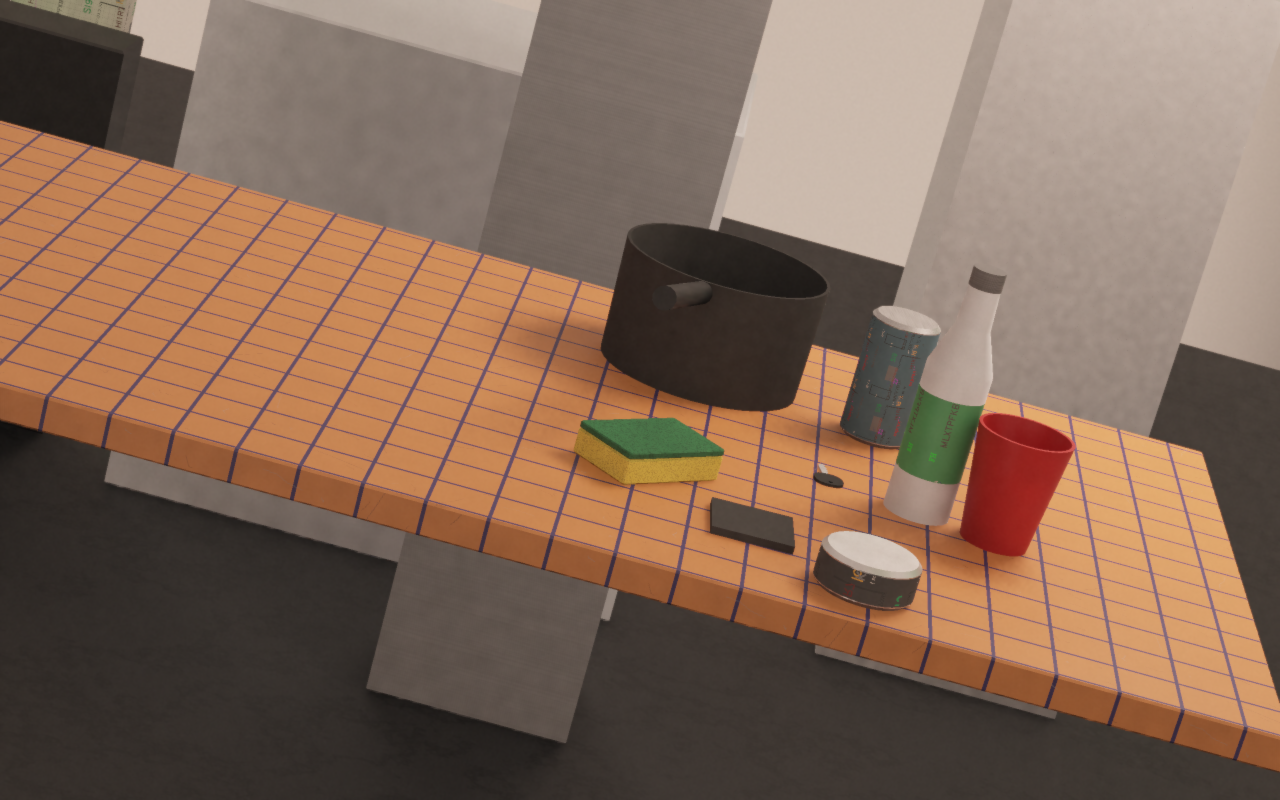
How far away from the viewer does the sponge @ (x=648, y=450) sit?
(A) 53 centimetres (B) 259 centimetres (C) 153 centimetres (D) 90 centimetres
B

From where this photo was taken, how far away is the surface at (x=211, y=463)?
(A) 74 centimetres (B) 134 centimetres (C) 41 centimetres (D) 243 centimetres
D

The bottle @ (x=947, y=408) is less than 430 centimetres from camera, true?
(A) Yes (B) No
A

